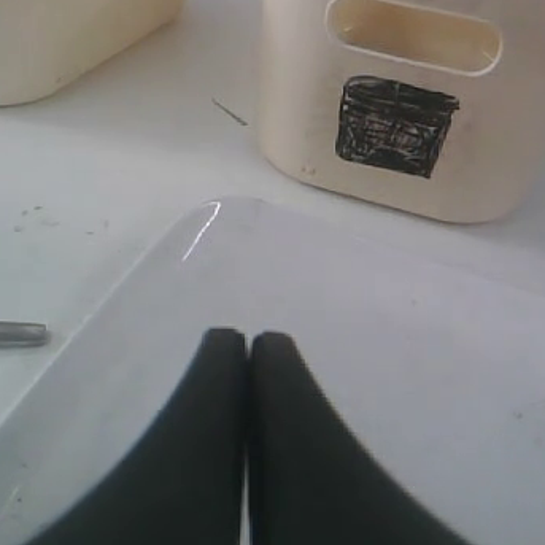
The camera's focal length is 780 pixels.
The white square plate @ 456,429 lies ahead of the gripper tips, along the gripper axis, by 15 cm.
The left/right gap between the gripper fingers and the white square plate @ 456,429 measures 9 cm right.
